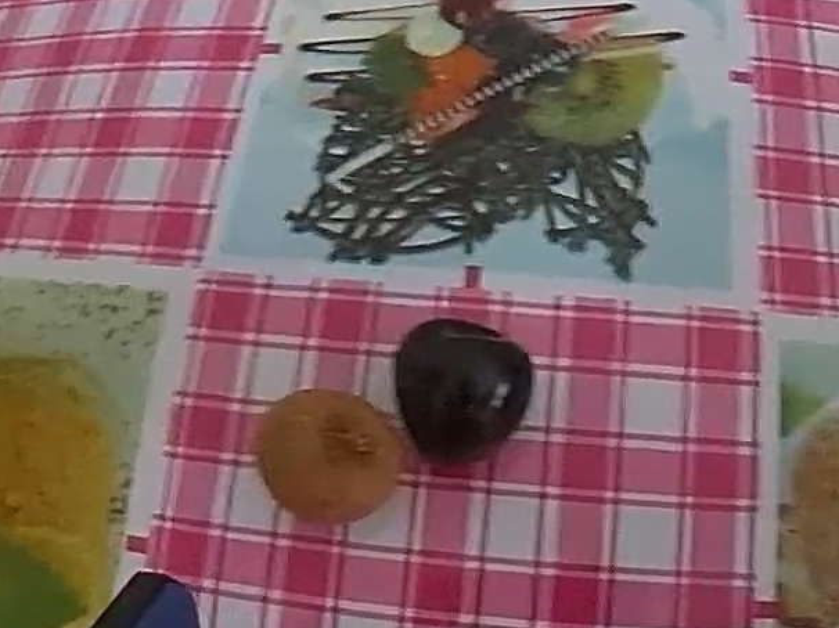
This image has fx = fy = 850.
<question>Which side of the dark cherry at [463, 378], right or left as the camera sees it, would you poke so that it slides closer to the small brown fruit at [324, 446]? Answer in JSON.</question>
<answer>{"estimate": "right"}</answer>
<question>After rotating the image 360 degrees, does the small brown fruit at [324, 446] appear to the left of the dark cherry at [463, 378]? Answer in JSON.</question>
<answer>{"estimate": "yes"}</answer>
